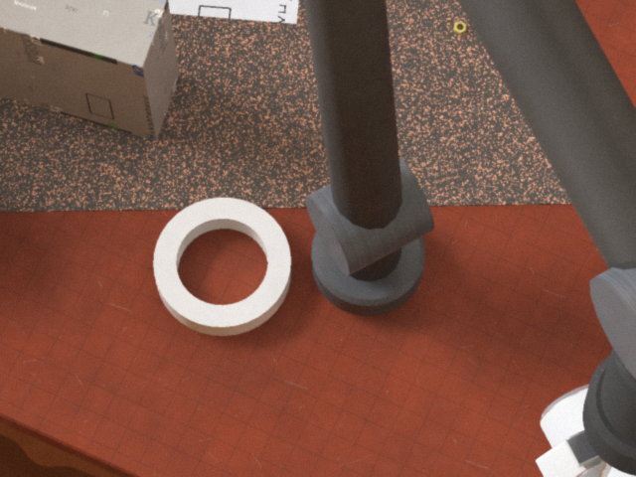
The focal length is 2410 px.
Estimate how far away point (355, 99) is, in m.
1.68
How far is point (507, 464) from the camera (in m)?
1.94
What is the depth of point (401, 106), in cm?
205.0
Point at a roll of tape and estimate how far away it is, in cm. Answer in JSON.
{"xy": [201, 224], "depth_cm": 199.1}
